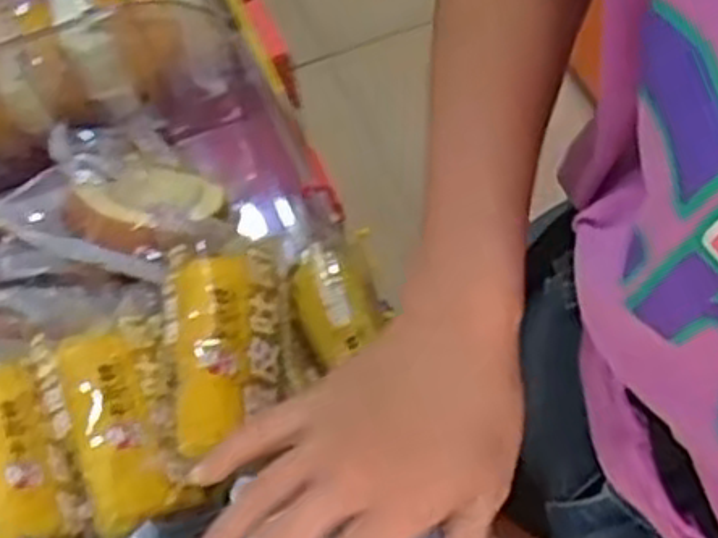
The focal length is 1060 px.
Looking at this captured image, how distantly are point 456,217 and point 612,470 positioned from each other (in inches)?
4.89

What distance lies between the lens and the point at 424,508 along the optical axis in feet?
1.36

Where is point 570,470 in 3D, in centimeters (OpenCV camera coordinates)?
(9.8, 9.3, 49.5)

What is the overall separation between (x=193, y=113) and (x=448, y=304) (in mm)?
419

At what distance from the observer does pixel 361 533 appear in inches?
16.22

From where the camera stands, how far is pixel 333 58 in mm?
1760

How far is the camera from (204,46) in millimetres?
745

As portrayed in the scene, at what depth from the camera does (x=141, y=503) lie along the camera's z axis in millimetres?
510

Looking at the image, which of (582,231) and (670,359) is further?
(582,231)

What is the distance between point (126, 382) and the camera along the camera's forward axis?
1.715ft

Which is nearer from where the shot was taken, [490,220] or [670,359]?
[670,359]

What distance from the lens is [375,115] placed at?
1765 millimetres

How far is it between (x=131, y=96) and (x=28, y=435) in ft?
1.07

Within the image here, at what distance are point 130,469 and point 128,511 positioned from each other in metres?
0.02

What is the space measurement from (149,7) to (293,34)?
1092 mm

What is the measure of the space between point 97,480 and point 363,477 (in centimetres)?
15.3

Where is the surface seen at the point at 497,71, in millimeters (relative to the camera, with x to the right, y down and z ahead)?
(60, -86, 457)

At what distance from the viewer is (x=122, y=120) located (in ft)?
2.54

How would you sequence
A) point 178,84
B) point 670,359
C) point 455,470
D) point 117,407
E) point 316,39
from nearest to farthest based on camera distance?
point 670,359 < point 455,470 < point 117,407 < point 178,84 < point 316,39

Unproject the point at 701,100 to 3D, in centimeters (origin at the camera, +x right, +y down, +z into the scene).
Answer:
(9.1, -4.5, 27.9)

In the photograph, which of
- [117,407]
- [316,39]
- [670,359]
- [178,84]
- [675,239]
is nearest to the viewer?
[675,239]

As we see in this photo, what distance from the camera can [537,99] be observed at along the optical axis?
1.505 feet

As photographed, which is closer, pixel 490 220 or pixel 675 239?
pixel 675 239
